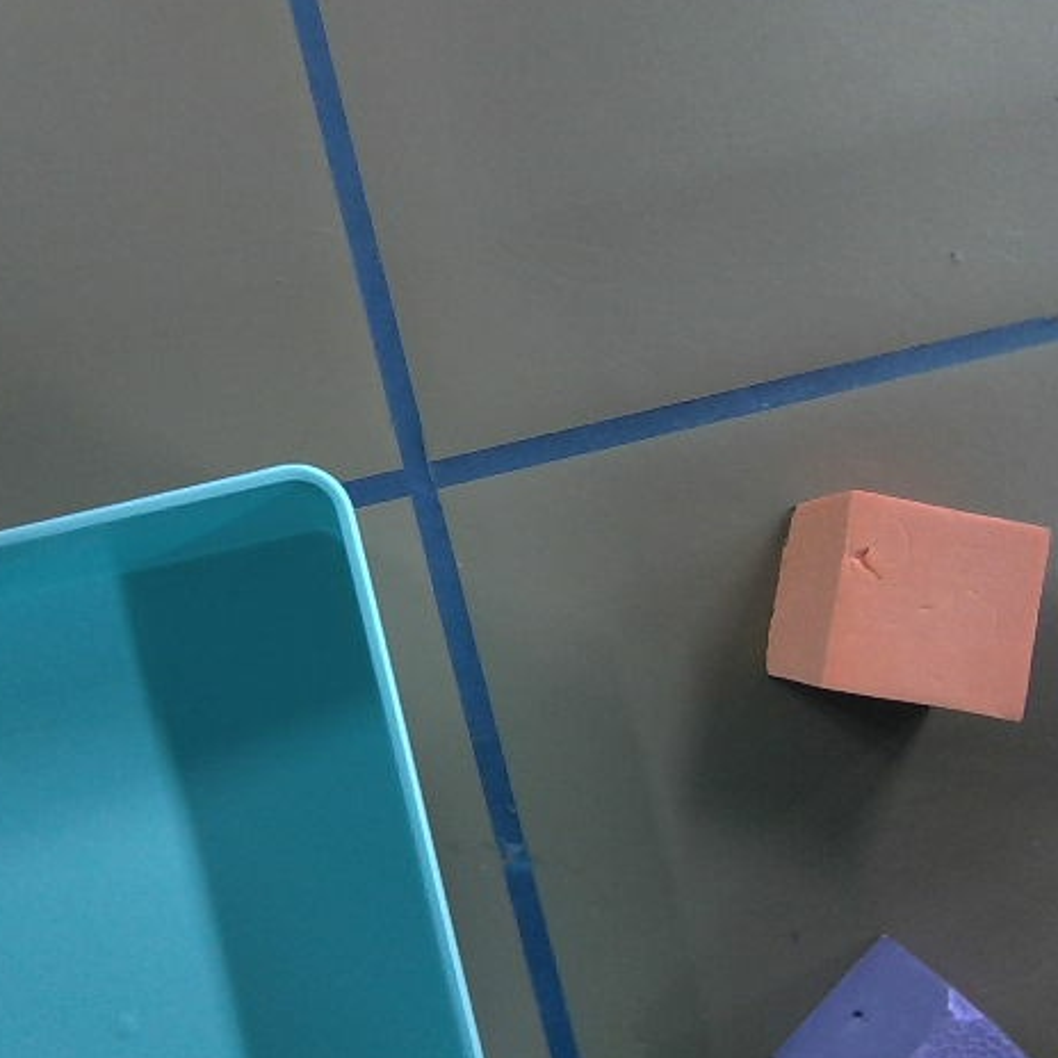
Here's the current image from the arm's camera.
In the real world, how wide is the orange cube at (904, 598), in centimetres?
7.9
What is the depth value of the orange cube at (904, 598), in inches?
12.6
